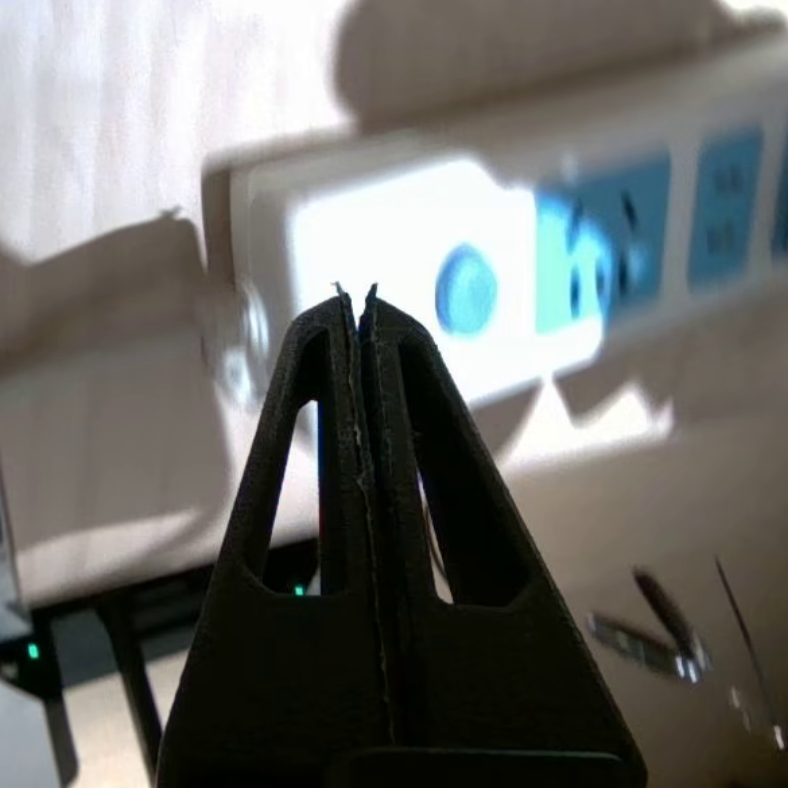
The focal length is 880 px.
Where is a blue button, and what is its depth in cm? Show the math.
Pixel: (465, 291)
Edges: (466, 241), (466, 337)
Apparent size = 337 - 241 = 96 px
Actual size ≈ 1.9 cm
Depth = focal length * actual size / apparent size = 880 * 1.9 / 96 = 17.4 cm
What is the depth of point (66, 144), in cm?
16.6
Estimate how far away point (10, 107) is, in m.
0.16
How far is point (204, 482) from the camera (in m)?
0.21
